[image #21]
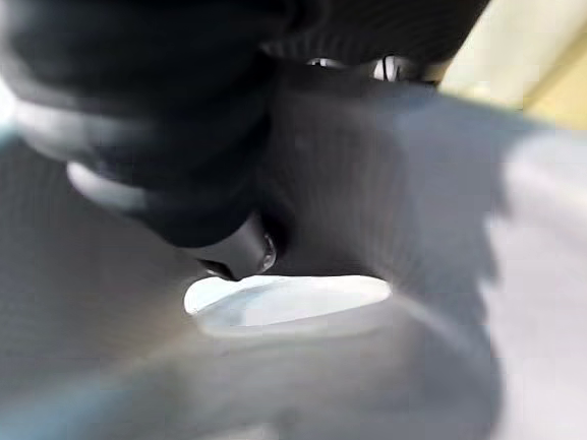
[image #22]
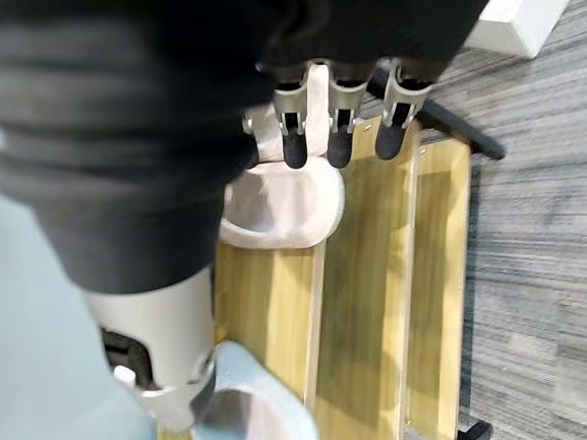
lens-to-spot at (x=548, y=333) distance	554 mm
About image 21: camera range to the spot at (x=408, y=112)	70 mm
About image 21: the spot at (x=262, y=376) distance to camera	128 mm
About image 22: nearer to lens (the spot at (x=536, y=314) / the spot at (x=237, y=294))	The spot at (x=237, y=294)
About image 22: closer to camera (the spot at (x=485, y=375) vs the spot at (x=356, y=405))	The spot at (x=356, y=405)
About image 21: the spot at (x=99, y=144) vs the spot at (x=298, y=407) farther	The spot at (x=298, y=407)
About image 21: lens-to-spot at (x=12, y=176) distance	58 mm
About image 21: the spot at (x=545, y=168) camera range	63 mm
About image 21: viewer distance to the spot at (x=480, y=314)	82 mm
